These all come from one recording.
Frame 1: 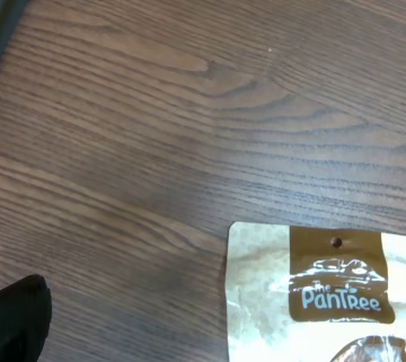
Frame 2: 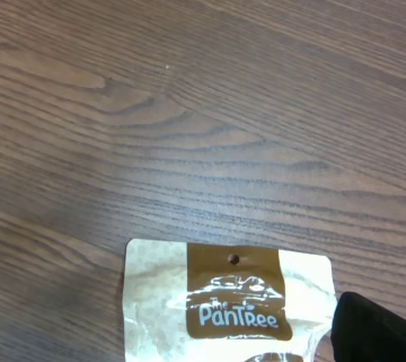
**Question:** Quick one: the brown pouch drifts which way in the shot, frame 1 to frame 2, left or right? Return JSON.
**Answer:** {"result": "left"}

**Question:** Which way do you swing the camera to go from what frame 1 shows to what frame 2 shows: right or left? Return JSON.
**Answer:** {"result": "right"}

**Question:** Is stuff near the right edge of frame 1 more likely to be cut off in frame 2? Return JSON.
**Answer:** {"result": "no"}

